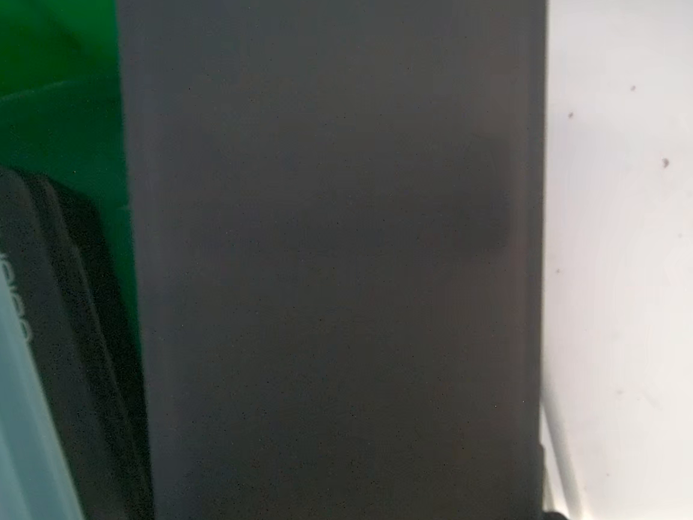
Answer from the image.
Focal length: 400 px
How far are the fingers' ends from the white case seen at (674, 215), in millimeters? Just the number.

105

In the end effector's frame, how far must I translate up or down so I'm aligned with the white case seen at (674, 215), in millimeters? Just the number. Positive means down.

-53

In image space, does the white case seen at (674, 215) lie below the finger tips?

no

